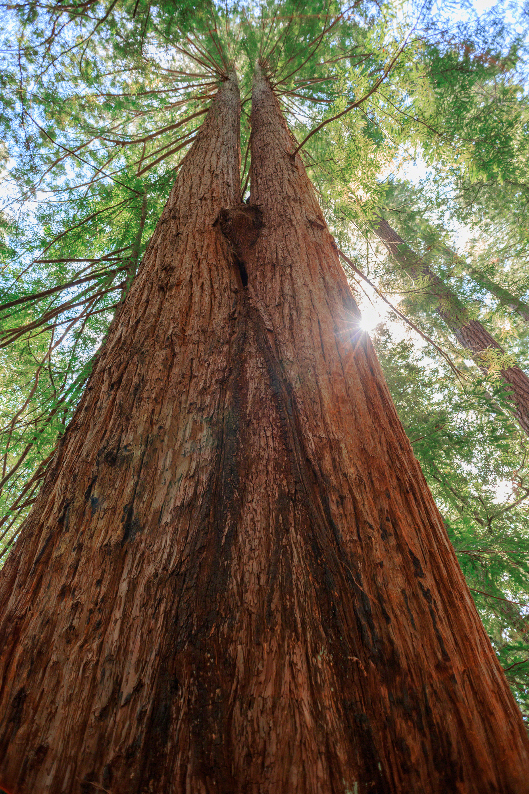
### If I'm looking through this camera, how far away is the knot on trunk? Answer in meters. Leave out the unit.
3.86

### Could you check which is nearer to the camera, the surface at (308,559) or the surface at (283,313)?
surface at (308,559)

### Give me the range from the camera to the surface at (106,635). Answer in meters. Leave out the unit.
2.06

### How far does the camera sit from the surface at (224,331)? Answer in meters. Leave out the unit.
3.16

### Distance from the surface at (283,313) to the knot on trunk located at (241,226)? Answer in meters. Leave out the unit.
1.23

### How much is the distance from the surface at (308,559) to the surface at (224,331)? Answer in meters. Leave out the unit.
1.78

